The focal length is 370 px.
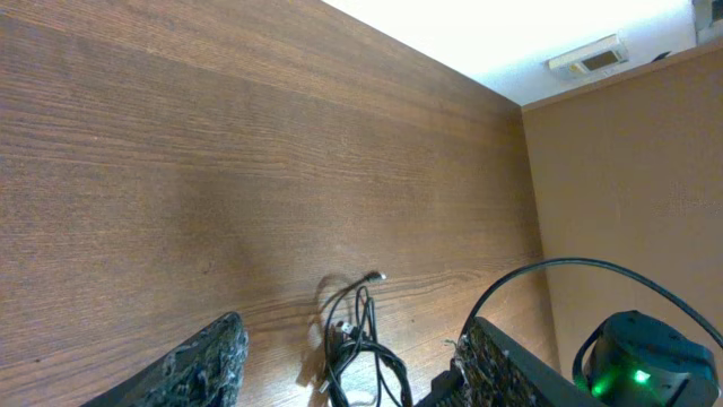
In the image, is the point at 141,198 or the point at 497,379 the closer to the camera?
the point at 497,379

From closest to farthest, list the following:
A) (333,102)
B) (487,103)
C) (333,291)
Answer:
(333,291) < (333,102) < (487,103)

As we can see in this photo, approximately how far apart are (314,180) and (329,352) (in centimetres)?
19.9

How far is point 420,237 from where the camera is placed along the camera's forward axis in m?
0.578

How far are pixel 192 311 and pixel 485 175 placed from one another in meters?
0.630

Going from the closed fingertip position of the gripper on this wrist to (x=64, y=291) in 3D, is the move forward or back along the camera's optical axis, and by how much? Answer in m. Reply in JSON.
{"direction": "forward", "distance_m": 0.164}

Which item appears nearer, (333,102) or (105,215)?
(105,215)

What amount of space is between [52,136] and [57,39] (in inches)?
3.04

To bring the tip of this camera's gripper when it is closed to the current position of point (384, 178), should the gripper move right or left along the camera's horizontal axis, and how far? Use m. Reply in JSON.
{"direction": "right", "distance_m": 0.033}

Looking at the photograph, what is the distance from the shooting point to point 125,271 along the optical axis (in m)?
0.287

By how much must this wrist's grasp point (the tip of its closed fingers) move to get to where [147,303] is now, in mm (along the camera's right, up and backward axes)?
(-173, -47, -200)

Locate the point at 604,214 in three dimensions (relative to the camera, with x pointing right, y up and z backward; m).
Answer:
(0.582, -0.024, -0.873)

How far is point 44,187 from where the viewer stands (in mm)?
259

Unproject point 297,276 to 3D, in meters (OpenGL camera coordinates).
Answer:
(-0.071, -0.079, -0.403)

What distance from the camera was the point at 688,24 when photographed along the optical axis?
2.198 ft

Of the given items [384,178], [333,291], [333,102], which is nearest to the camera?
[333,291]

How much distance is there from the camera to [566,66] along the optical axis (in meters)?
0.754

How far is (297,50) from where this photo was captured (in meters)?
0.451

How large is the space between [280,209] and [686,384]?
36.5 cm

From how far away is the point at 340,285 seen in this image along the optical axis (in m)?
0.445

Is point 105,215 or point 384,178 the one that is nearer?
point 105,215

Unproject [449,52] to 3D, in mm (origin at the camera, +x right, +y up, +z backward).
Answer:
(161, 281, -678)

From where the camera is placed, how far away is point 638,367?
25.7 centimetres

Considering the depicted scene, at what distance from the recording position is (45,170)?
0.261 m

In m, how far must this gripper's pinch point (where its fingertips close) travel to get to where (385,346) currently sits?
0.420

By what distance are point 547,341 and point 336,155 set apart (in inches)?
29.91

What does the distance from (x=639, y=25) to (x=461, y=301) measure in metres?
0.591
